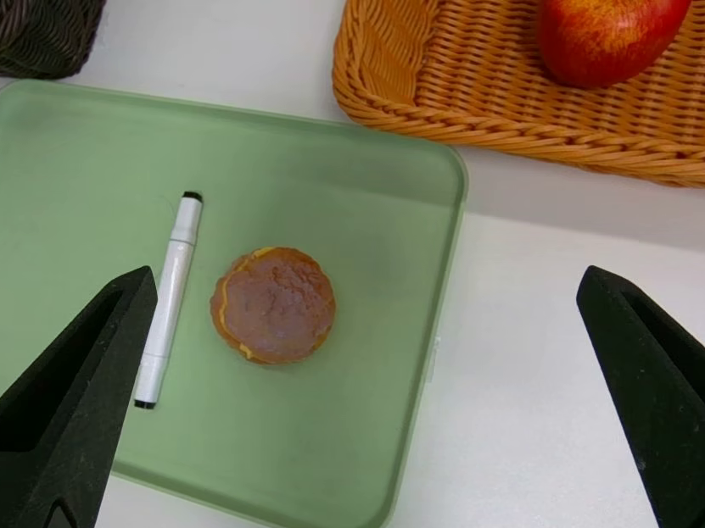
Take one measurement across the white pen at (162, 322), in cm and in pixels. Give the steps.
Real size ≈ 15.3 cm
Opposite edges: (143, 407), (193, 192)
Size in pixels = √((193 − 143)² + (407 − 192)²) = 221 px
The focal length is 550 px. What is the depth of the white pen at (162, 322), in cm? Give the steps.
Distance from the camera = focal length × real size ÷ size in pixels = 550 × 15.3 ÷ 221 = 38.1 cm
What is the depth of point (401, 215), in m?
0.37
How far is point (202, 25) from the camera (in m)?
0.43
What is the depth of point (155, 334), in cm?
37.7
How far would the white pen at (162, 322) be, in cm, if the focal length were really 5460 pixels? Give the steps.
Distance from the camera = focal length × real size ÷ size in pixels = 5460 × 15.3 ÷ 221 = 378.0 cm
